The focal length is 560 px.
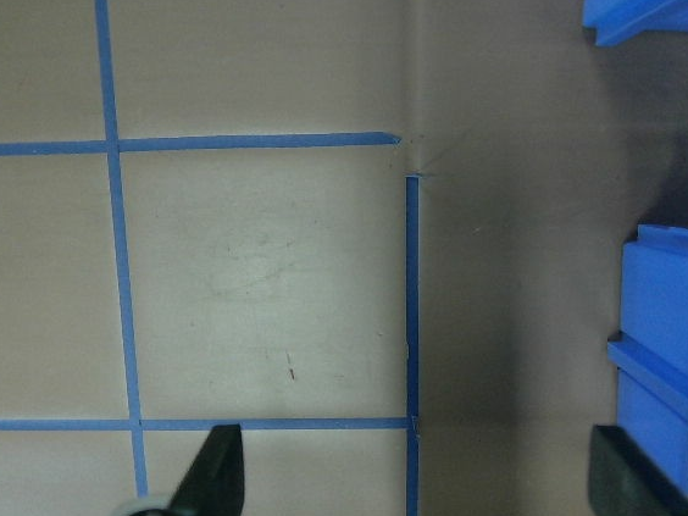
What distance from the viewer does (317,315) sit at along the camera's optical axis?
1.542ft

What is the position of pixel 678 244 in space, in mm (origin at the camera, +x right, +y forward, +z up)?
(228, 378, 9)

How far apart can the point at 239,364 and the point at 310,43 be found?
0.27 m

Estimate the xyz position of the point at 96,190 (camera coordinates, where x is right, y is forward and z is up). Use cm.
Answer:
(-20.1, 46.5, 5.5)

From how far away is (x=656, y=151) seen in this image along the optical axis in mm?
432

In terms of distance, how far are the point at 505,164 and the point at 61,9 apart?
36.8cm

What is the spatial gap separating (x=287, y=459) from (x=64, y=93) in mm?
354

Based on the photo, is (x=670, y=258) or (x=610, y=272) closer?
(x=670, y=258)

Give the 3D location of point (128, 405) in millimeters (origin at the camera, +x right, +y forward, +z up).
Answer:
(-186, 493, -128)

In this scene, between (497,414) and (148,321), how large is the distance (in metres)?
0.30

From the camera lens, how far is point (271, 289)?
469 mm

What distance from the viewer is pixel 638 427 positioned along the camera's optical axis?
42.7 centimetres

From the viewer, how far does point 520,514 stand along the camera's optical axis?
1.596ft

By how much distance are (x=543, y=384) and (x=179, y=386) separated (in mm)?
307

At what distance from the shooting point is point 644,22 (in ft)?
1.18

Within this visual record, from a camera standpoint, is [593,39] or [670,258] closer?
[670,258]

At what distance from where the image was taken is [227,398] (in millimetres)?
487

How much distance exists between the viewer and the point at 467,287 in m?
0.46

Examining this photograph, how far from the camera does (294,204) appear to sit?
0.46m

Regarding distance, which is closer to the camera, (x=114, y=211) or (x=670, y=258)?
(x=670, y=258)

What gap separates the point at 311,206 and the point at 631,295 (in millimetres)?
260
